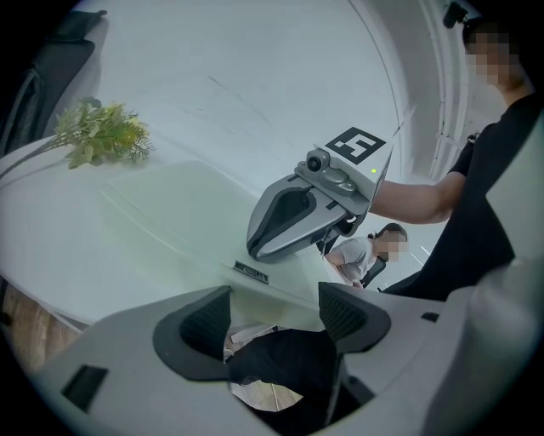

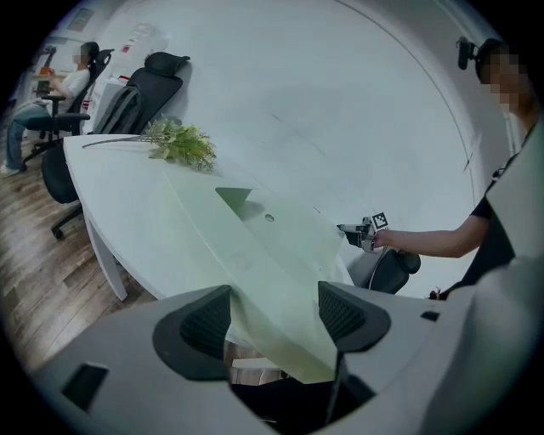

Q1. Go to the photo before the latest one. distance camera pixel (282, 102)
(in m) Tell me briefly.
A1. The range from the camera to pixel (282, 102) is 0.473 m.

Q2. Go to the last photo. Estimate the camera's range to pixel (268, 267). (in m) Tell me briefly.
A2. The distance from the camera to pixel (268, 267) is 0.112 m.

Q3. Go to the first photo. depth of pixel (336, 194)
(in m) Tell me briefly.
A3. Seen from the camera, pixel (336, 194) lies at a depth of 0.131 m.

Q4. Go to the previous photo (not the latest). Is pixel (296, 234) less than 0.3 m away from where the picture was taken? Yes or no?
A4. Yes.

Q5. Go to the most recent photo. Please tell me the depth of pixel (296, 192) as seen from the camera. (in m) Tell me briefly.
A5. Relative to the camera, pixel (296, 192) sits at a depth of 0.648 m.

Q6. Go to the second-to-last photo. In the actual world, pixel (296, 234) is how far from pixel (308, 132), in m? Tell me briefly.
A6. The estimated distance from pixel (308, 132) to pixel (296, 234) is 0.720 m.

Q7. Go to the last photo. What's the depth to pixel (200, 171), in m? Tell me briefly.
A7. In camera coordinates, pixel (200, 171) has a depth of 0.316 m.

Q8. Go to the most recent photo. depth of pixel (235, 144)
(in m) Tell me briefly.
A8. The z-distance from the camera to pixel (235, 144) is 0.582 m.

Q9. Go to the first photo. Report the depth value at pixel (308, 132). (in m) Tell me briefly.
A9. Pixel (308, 132) appears at a camera distance of 0.614 m.

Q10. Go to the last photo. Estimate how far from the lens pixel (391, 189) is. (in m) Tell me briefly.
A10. Pixel (391, 189) sits 0.574 m from the camera.

